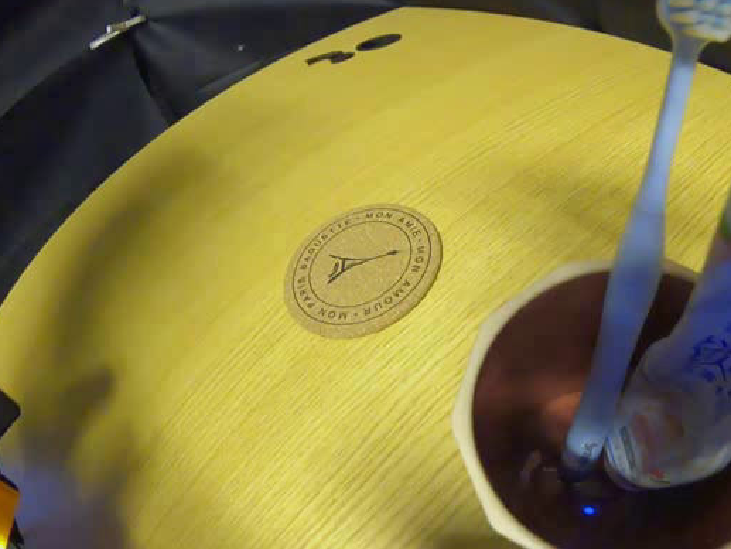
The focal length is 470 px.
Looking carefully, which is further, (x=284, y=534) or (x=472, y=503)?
(x=284, y=534)

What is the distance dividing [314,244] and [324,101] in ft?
0.751

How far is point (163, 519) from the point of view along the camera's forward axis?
207 millimetres

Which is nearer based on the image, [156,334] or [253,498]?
[253,498]

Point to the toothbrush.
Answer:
[641, 231]

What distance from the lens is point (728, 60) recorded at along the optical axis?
0.856 feet

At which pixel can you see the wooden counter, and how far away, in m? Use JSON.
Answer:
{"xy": [195, 443], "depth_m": 0.226}

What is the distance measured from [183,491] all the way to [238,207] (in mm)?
227

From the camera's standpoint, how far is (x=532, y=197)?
0.790 feet

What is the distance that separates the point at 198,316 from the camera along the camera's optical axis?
11.21 inches

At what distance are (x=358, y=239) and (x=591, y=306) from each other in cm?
17.9

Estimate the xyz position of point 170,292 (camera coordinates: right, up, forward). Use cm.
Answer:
(-14.7, -0.6, 31.6)

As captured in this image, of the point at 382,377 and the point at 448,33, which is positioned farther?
the point at 448,33

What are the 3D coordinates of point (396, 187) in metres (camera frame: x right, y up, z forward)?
(0.017, 0.063, 0.288)

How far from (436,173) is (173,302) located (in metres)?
0.202

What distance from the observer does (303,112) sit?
1.396 feet

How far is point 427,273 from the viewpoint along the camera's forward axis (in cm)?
23.2

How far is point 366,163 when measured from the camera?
0.318m

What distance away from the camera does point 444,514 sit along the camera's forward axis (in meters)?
0.153
